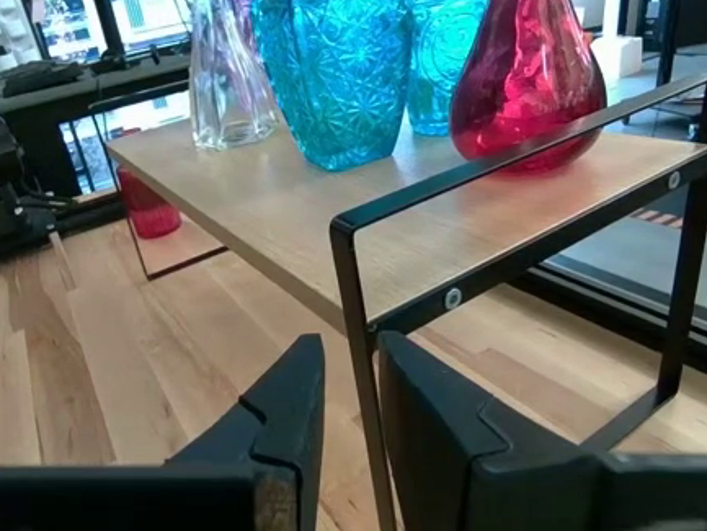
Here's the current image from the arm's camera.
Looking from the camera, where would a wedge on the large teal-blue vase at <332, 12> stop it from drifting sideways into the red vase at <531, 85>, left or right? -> right
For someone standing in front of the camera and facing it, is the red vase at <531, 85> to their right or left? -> left
